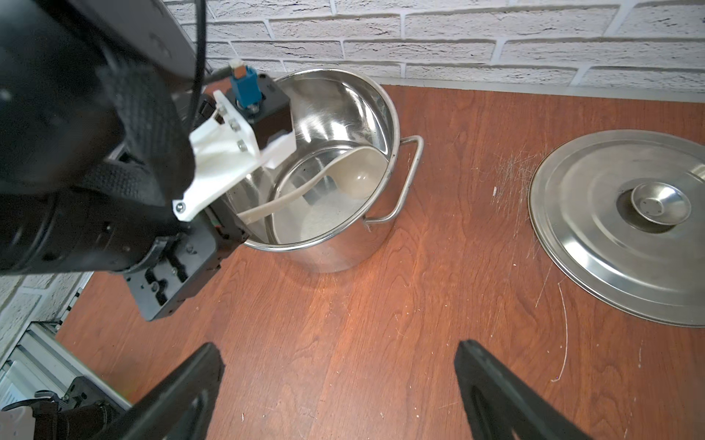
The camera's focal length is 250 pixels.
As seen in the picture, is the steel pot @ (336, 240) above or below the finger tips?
above
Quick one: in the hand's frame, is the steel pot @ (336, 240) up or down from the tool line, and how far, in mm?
down 57
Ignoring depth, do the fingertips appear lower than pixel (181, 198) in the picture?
yes
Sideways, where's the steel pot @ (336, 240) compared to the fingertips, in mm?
left 7
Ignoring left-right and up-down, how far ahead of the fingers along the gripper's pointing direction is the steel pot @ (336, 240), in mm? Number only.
171
